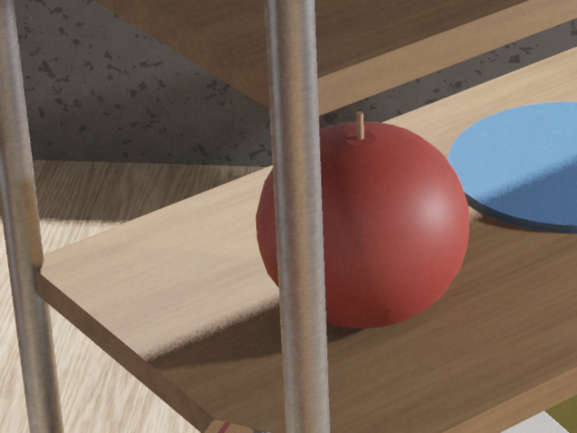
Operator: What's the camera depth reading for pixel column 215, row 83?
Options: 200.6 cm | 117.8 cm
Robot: 117.8 cm
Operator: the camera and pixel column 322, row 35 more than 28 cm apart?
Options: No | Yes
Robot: Yes
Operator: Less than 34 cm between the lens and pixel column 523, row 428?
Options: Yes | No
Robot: No
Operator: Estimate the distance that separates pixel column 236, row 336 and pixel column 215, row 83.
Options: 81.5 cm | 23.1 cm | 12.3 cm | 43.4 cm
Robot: 43.4 cm
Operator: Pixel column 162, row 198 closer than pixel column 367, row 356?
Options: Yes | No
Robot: No
